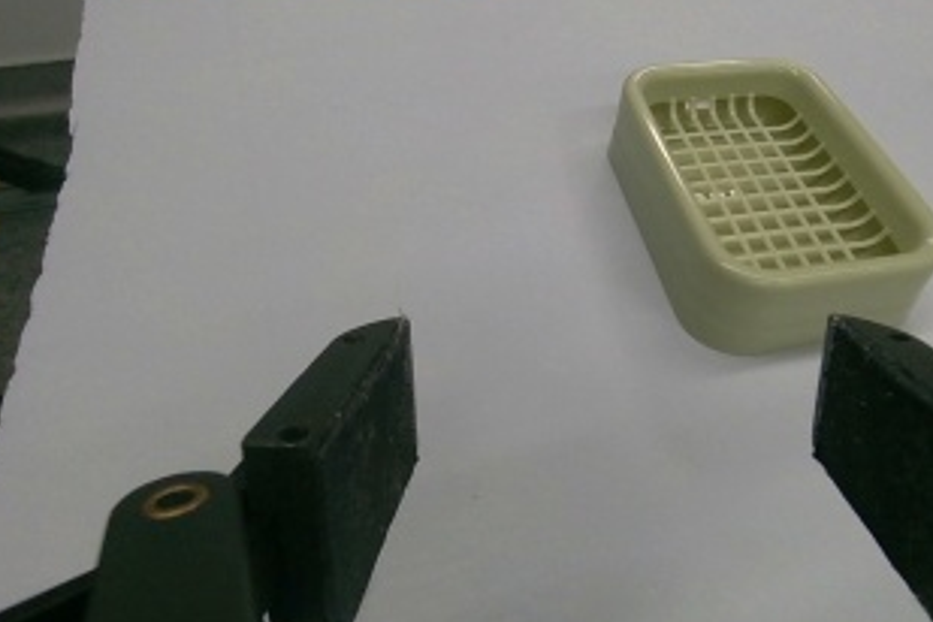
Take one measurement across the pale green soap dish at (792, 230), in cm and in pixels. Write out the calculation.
Actual size ≈ 9.3 cm
Edges: (650, 248), (881, 149)
Size in the image = sqrt((881 - 650)^2 + (248 - 149)^2) = 251 px
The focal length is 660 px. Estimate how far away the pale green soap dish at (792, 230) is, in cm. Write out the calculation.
Depth = focal length * actual size / size in the image = 660 * 9.3 / 251 = 24.5 cm
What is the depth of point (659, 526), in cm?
17.8
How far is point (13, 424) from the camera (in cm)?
18.8
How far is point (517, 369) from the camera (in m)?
0.208
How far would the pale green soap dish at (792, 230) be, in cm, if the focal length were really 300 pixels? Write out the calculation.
Depth = focal length * actual size / size in the image = 300 * 9.3 / 251 = 11.1 cm
